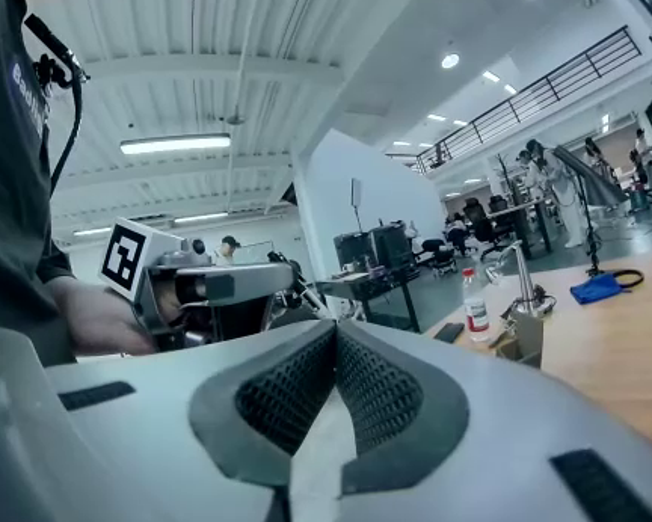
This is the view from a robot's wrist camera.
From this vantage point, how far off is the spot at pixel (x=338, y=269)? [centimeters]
347.0 cm or so.
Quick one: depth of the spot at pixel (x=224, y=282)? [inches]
It's roughly 7.4 in from the lens.
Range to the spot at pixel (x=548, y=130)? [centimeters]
Roughly 320.5 cm.
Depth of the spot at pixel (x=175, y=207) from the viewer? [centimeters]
About 414.2 cm.
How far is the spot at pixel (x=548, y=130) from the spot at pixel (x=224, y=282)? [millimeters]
6541 mm
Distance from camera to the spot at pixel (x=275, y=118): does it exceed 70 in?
yes
